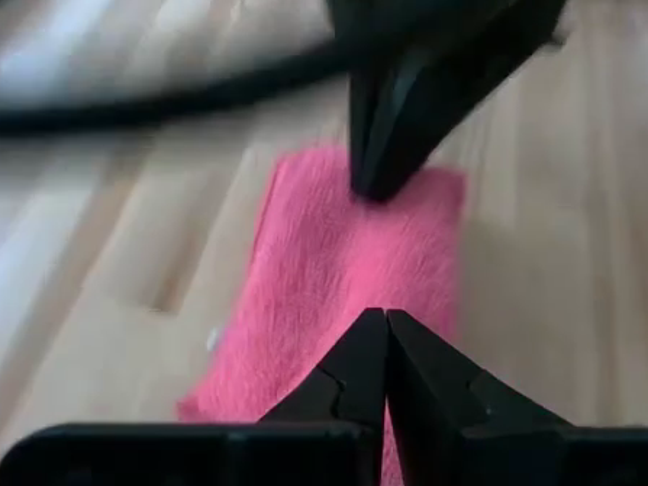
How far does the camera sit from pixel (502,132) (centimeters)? approx. 23 cm
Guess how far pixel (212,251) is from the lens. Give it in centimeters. approx. 20 cm
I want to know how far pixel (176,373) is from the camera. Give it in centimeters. approx. 17 cm
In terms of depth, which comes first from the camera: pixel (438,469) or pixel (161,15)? pixel (438,469)
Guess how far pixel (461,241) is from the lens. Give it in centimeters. approx. 20 cm
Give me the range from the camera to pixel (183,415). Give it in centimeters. approx. 16 cm
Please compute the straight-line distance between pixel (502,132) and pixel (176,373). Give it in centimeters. approx. 18 cm
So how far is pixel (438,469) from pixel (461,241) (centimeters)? approx. 14 cm
